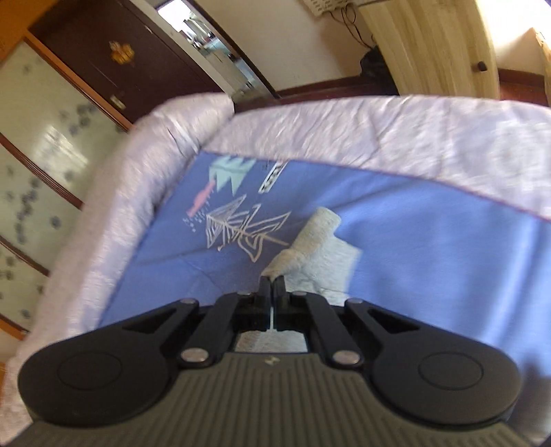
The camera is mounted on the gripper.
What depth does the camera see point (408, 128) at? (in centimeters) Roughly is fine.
27 cm

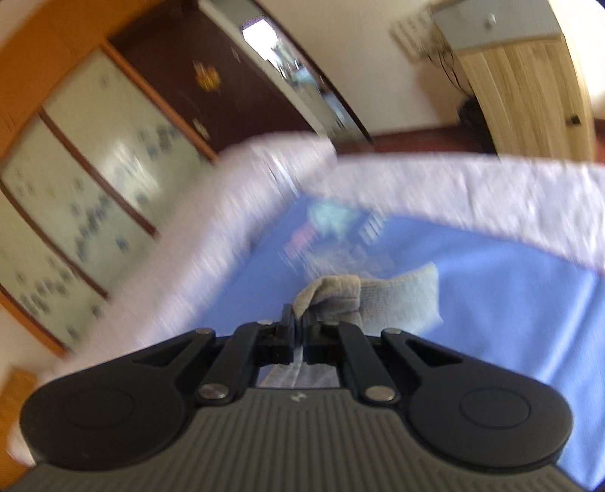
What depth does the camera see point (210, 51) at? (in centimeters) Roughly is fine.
193 cm

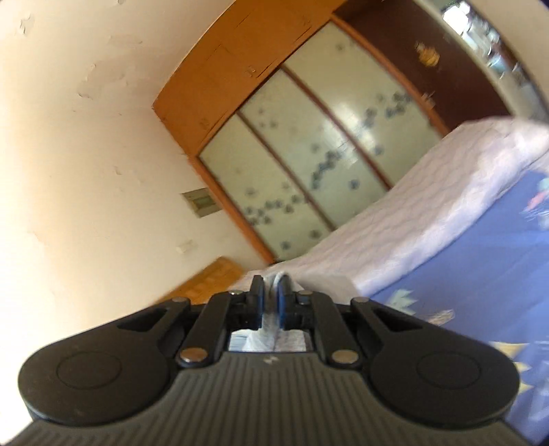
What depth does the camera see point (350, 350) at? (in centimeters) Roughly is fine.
6 cm

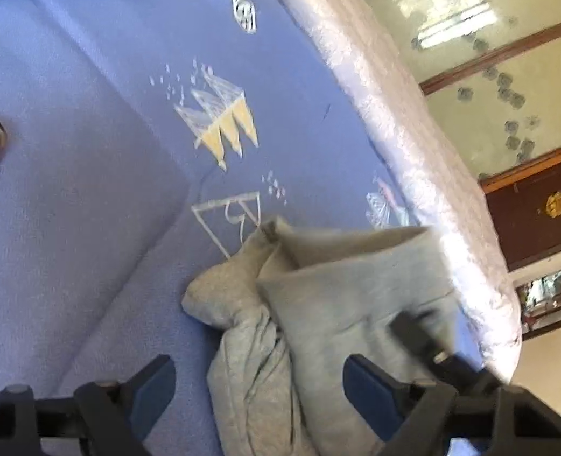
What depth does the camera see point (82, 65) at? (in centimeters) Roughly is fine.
22 cm

